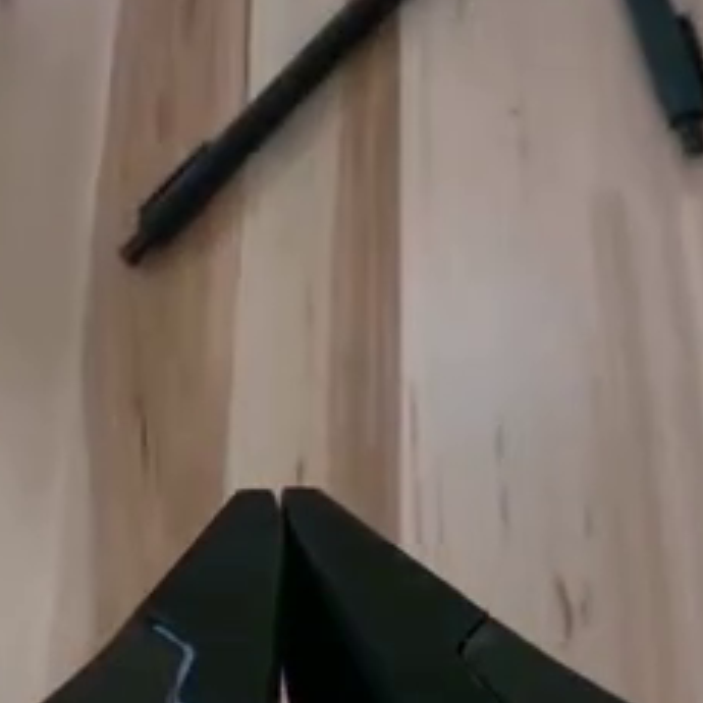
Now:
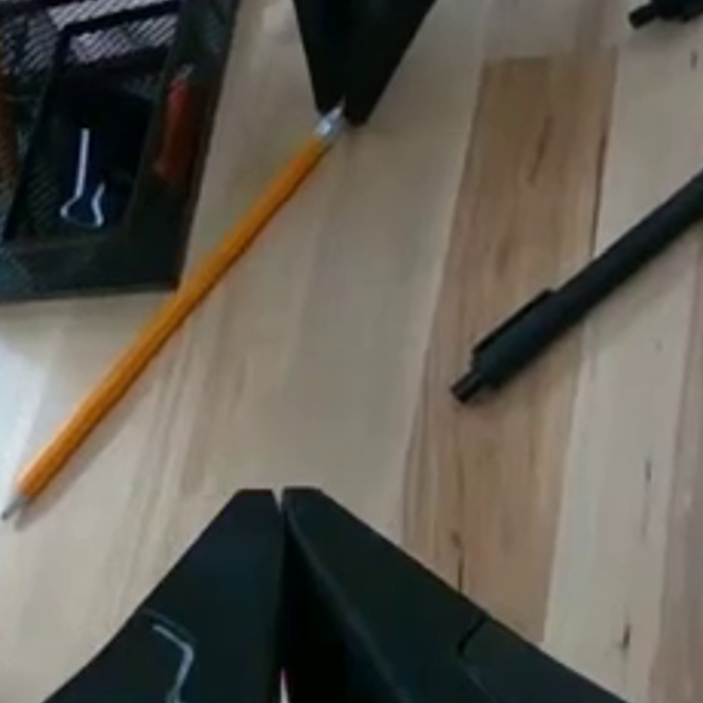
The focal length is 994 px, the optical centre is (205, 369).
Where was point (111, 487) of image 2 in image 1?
out of view
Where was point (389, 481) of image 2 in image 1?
[71, 354]
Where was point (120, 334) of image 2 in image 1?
out of view
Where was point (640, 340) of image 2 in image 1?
[294, 185]
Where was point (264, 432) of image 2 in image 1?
out of view
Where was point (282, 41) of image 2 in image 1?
out of view
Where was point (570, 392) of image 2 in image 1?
[233, 243]
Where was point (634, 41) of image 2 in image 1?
out of view
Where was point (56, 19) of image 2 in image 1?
out of view
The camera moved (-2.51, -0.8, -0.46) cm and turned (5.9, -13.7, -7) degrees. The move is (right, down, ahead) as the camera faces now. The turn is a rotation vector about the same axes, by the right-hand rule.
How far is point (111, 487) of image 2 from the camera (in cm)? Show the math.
In image 1: out of view, so can't triangulate
Depth by eye ≈ 32.0 cm
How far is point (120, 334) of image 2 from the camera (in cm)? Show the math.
In image 1: out of view, so can't triangulate
Depth by eye ≈ 34.7 cm
